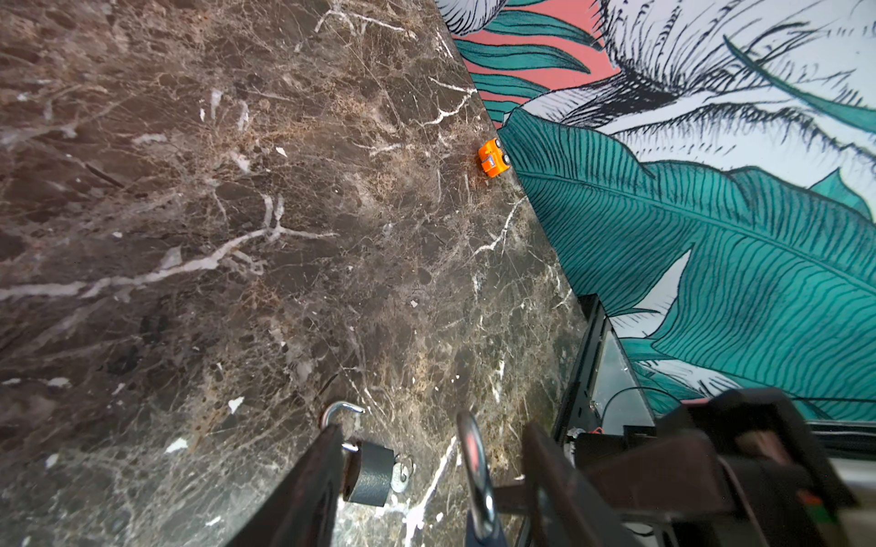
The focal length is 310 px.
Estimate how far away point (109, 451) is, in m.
0.137
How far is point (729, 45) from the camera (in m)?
0.375
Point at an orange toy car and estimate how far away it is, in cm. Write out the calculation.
Location: (494, 158)
Opposite edges: (485, 144), (501, 172)
Size in pixels = sqrt((501 - 485)^2 + (172 - 144)^2) = 32 px
Actual size ≈ 4.2 cm
Distance from the camera = focal length * actual size / size in pixels = 310 * 4.2 / 32 = 40.7 cm
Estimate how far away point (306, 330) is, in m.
0.209
